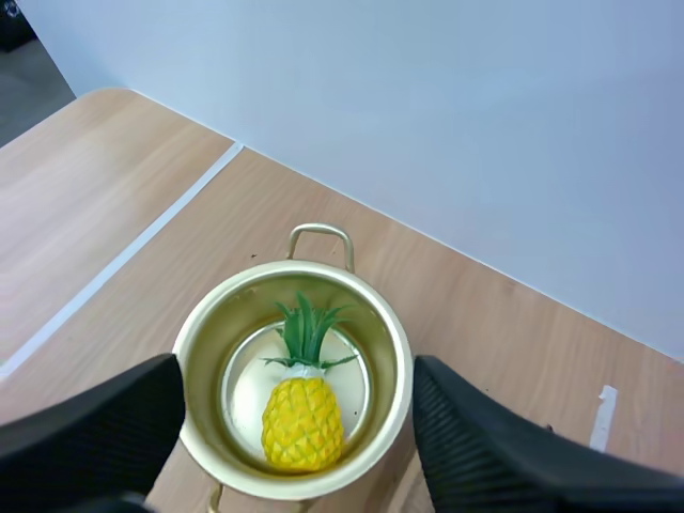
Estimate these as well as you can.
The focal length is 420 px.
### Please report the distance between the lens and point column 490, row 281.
I'd estimate 40.7 centimetres.

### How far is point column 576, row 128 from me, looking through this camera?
I'd say 26.7 centimetres.

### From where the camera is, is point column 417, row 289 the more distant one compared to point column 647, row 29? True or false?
true

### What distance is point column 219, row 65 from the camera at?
That's 40.5 centimetres.

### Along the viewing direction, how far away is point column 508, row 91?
The depth is 27.2 centimetres.

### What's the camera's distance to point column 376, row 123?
It's 35.5 centimetres away.

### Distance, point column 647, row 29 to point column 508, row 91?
Roughly 7.8 centimetres.

